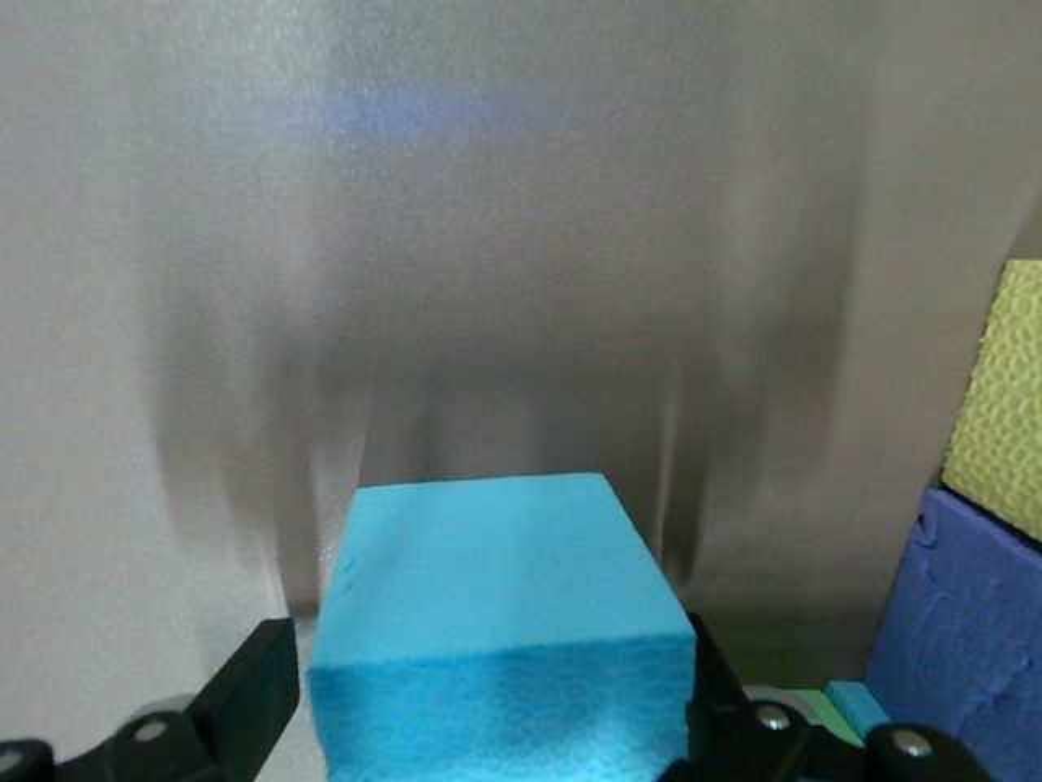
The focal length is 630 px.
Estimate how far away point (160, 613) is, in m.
0.15
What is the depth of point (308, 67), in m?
0.12
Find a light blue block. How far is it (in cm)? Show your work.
Position in the image: (497, 610)
Edge pixels: (316, 628), (691, 628)
Size in the image = 691 − 316 = 375 px
Actual size ≈ 6.1 cm
Depth = focal length × actual size ÷ size in the image = 630 × 6.1 ÷ 375 = 10.2 cm
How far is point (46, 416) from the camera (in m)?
0.14
